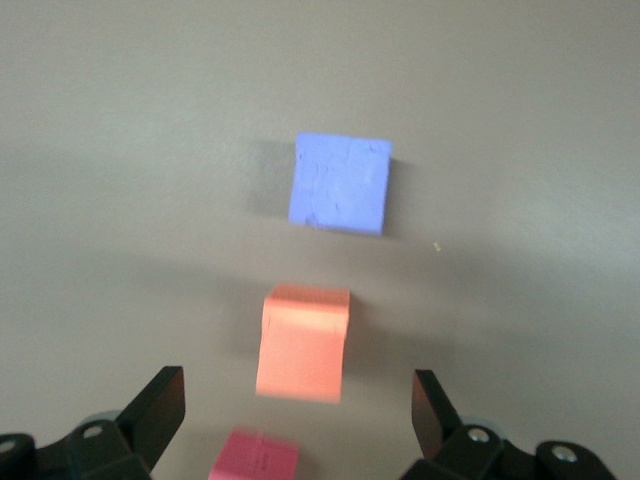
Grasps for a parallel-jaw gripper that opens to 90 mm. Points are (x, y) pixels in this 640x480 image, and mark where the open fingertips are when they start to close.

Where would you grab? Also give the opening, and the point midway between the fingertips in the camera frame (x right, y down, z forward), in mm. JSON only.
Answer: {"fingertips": [[254, 330], [358, 342]], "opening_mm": 77, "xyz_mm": [-13, 69, 288]}

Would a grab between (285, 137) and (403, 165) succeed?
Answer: Yes

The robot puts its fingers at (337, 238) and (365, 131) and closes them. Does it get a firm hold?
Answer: Yes

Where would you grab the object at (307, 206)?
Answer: [[283, 179], [397, 190]]

